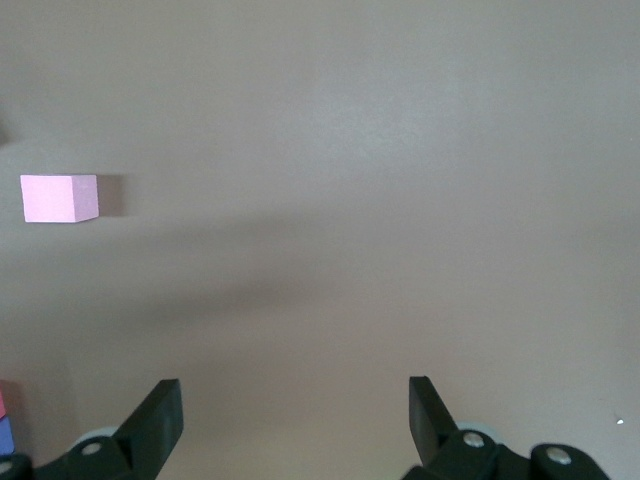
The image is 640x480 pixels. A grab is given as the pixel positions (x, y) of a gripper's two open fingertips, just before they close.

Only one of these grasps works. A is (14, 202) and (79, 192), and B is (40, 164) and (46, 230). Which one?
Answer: B

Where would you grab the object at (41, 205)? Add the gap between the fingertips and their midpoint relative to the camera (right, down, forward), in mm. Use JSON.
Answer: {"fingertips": [[64, 164], [67, 229]], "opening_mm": 86, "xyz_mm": [-338, -58, 506]}

